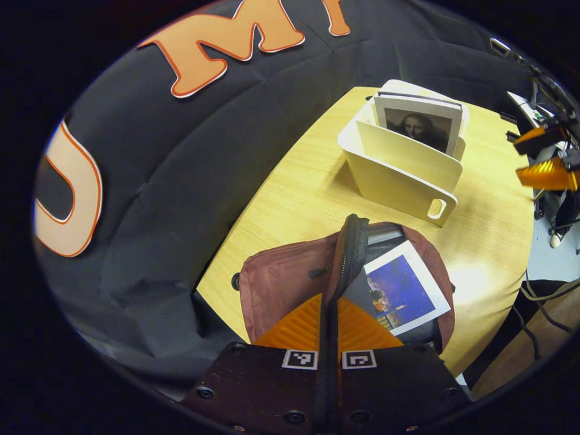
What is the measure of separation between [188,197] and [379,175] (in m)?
0.386

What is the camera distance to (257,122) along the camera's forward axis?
420 mm

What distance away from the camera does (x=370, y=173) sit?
0.325 metres

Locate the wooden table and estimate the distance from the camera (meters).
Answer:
(299,181), 0.552 meters

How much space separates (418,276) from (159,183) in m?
0.501

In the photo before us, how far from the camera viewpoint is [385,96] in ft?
0.837

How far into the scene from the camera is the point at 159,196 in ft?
1.023

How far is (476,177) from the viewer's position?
1.048 feet

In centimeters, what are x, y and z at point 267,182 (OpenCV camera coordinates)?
(-7.4, -12.4, 60.3)

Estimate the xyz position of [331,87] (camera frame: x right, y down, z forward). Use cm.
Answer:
(13.3, -58.3, 58.8)

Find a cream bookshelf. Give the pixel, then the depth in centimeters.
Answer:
[402,175], 26.4 centimeters

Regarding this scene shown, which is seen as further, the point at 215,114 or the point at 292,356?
the point at 215,114

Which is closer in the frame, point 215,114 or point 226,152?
point 215,114

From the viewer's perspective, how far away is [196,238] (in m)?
0.448

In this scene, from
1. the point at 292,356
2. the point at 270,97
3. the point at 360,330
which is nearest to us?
the point at 292,356

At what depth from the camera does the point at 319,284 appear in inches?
12.34

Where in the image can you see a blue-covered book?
[402, 290]

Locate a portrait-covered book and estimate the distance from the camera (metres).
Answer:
[420,124], 0.256 metres

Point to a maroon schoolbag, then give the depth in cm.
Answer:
[281,281], 32.9 cm

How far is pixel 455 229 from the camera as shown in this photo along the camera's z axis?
0.308 m

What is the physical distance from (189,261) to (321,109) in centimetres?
72.9
